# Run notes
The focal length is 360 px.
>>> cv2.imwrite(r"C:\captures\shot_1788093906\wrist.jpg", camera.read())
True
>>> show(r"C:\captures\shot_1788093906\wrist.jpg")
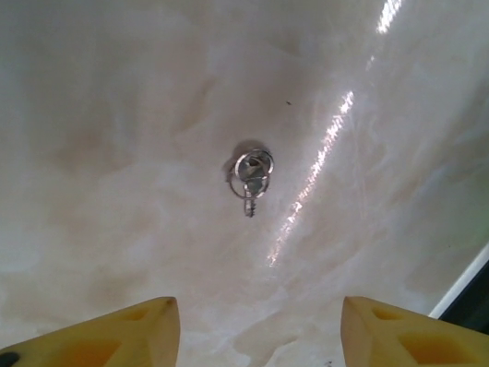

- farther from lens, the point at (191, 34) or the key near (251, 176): The key near (251, 176).
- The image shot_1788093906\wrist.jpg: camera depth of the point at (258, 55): 113 mm.
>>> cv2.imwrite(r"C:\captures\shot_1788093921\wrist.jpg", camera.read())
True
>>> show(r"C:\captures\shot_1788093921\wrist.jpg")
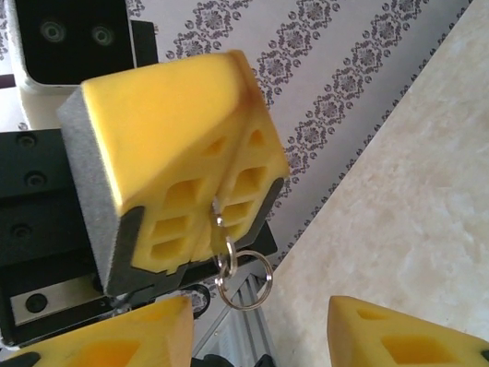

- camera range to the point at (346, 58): 666 mm.
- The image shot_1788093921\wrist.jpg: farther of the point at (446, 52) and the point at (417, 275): The point at (446, 52).
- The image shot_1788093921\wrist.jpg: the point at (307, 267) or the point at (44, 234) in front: The point at (44, 234).
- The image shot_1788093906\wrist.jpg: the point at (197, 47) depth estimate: 111 mm.
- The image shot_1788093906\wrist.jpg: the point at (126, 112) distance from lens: 121 mm.
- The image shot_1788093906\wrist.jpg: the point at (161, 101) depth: 120 mm.
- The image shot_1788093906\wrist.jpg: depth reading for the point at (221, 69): 114 mm.
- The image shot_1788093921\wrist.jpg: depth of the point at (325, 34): 647 mm.
